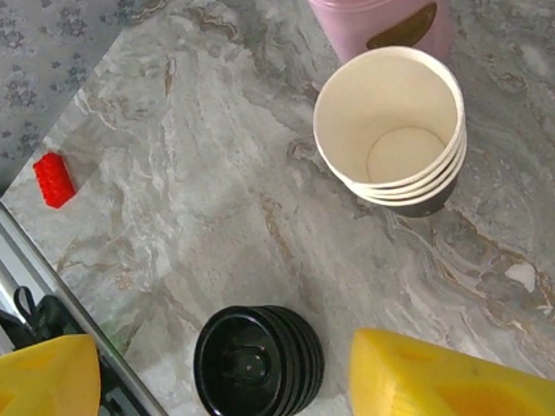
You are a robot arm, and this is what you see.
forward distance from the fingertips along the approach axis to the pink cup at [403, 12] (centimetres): 31
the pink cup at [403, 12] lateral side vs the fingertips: right
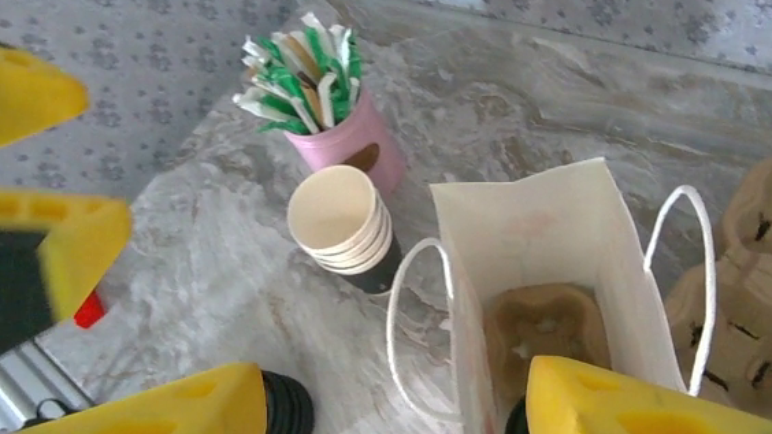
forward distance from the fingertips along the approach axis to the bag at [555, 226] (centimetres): 27
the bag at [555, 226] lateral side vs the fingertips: right
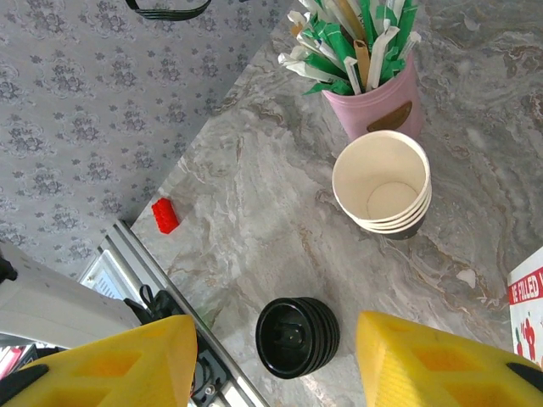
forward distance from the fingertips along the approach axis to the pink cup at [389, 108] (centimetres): 31
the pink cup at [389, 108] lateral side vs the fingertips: right
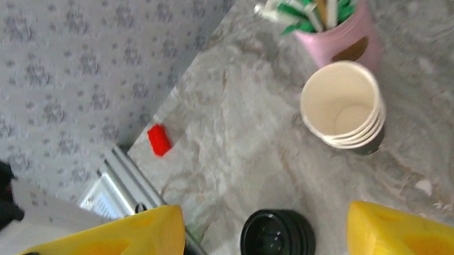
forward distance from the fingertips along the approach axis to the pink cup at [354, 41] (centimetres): 35
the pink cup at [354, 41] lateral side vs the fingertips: right
